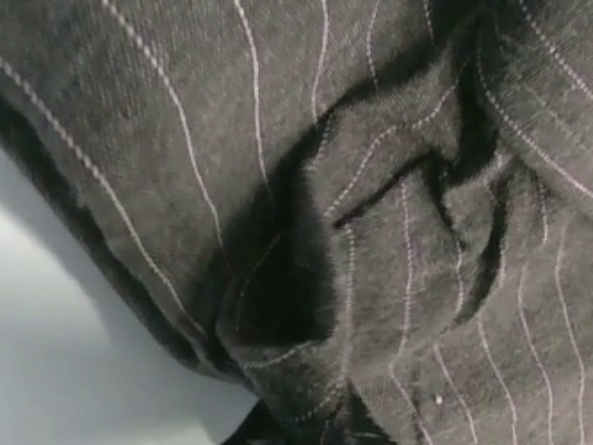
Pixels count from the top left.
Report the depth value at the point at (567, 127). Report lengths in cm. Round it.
15 centimeters.

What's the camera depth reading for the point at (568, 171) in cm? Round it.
16 centimeters.

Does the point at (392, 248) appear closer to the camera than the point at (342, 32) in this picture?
No.

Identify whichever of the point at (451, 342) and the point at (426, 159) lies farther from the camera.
The point at (451, 342).

